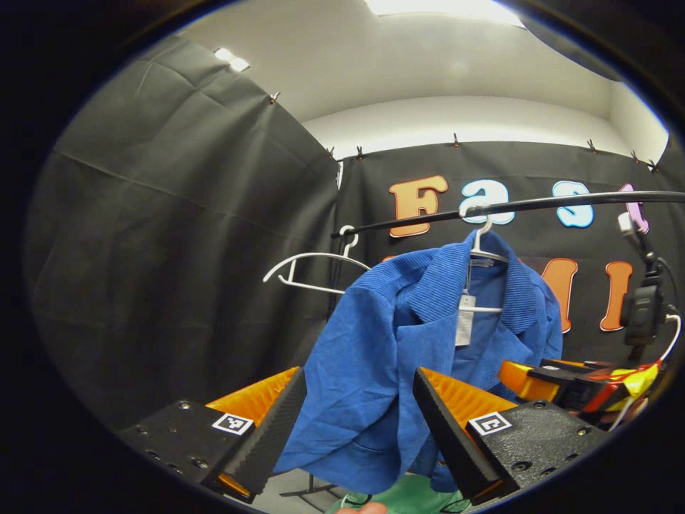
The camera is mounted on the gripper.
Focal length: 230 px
Prompt: Which one is farther, camera-wise: the black rail at pixel x=551, y=203 or the spot at x=365, y=114?
(A) the spot at x=365, y=114
(B) the black rail at pixel x=551, y=203
Response: A

Prompt: what depth is the blue corduroy jacket at pixel x=379, y=342 at
(A) 3 inches
(B) 11 inches
(C) 5 inches
Response: B

Prompt: Compute the depth of the spot at x=539, y=250 in camera coordinates.
(A) 24 inches
(B) 51 inches
(C) 35 inches
(D) 75 inches
Response: A

Prompt: From this vantage point, how far off is the spot at x=312, y=371?
(A) 11 inches
(B) 8 inches
(C) 5 inches
Response: A

Prompt: At what distance from the camera does the spot at x=529, y=185 appear?
(A) 26 inches
(B) 222 inches
(C) 109 inches
(D) 53 inches
Response: A

